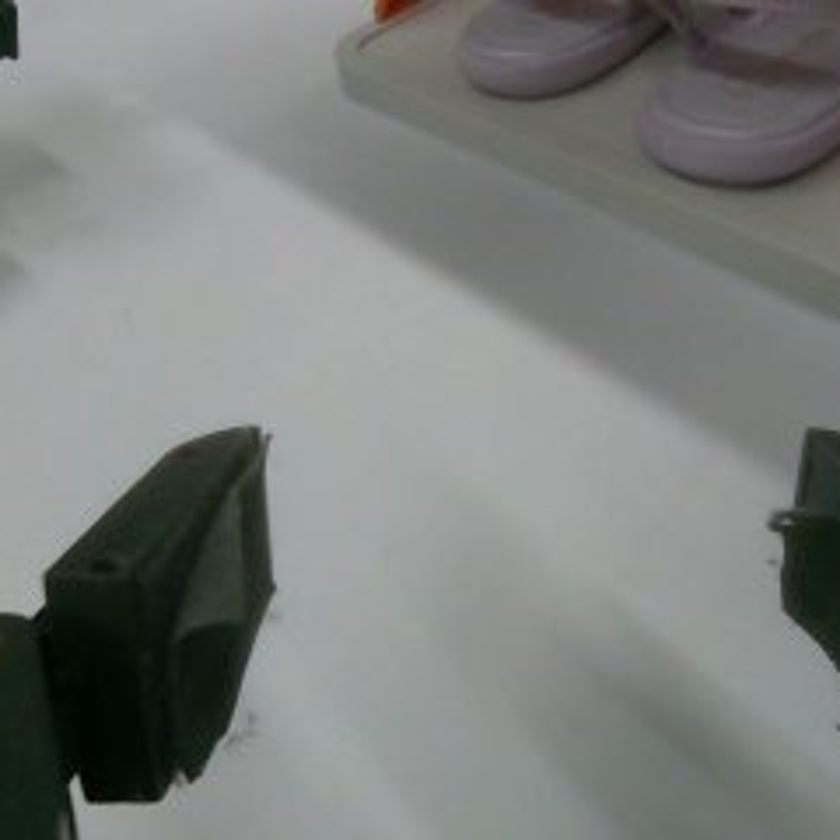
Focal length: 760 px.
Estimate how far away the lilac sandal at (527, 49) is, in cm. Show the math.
True size ≈ 5.7 cm
Opposite edges: (460, 49), (635, 49)
Apparent size = 635 - 460 = 175 px
Depth = focal length · true size / apparent size = 760 · 5.7 / 175 = 24.8 cm
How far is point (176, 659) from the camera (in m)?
0.071
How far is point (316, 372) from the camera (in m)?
0.202
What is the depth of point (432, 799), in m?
0.133
